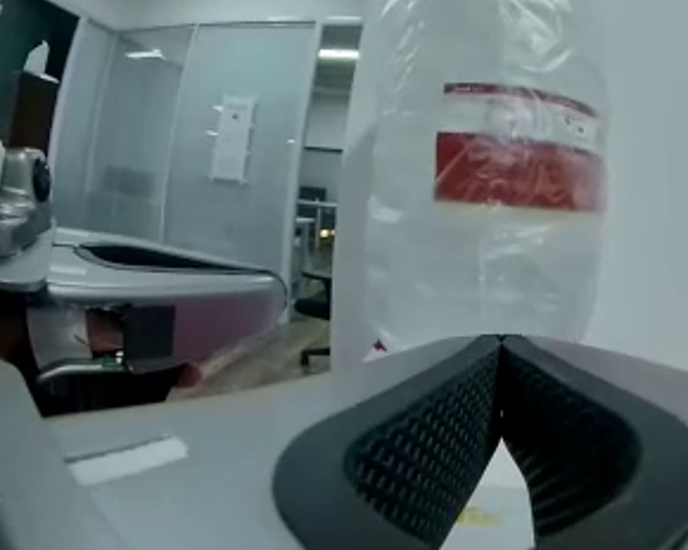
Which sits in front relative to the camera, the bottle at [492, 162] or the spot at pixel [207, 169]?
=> I'd say the bottle at [492, 162].
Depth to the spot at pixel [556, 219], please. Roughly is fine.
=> Roughly 25 cm.
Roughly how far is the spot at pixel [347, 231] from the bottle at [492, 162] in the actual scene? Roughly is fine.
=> 37 cm
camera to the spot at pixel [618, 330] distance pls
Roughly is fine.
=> Around 48 cm.
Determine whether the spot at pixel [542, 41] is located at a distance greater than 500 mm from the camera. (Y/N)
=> N
